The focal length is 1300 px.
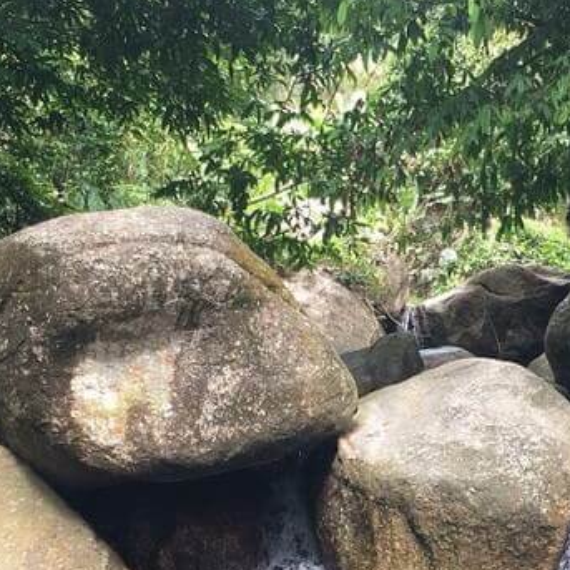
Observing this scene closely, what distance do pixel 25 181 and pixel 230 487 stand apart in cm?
535

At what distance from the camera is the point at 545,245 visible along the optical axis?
75.3ft

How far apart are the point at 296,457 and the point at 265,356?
122 centimetres

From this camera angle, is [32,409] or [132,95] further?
[132,95]

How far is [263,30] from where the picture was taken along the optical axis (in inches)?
491

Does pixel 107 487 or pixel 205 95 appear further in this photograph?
pixel 205 95

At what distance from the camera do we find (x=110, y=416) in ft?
28.7

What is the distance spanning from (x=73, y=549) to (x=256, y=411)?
154cm

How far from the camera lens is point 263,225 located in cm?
1339

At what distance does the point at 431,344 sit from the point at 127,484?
8.26 m

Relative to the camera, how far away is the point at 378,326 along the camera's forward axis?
63.5 feet

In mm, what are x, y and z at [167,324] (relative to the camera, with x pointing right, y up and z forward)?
(-794, -277, 8937)

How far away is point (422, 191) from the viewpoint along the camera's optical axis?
1491 centimetres

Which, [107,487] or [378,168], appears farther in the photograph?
[378,168]

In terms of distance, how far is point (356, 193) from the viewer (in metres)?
12.0

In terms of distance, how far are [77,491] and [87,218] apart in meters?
1.95

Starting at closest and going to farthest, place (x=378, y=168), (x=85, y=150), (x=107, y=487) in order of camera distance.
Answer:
(x=107, y=487), (x=378, y=168), (x=85, y=150)

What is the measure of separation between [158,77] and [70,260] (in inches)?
185

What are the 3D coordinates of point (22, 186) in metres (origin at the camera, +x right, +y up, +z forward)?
(-2.71, 1.00, 14.00)

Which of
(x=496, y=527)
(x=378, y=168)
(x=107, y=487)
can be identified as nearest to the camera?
(x=496, y=527)

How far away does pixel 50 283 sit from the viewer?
8.88m

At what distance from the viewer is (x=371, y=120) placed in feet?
37.7

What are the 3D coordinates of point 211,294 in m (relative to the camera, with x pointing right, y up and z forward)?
(-0.50, -0.07, 9.01)
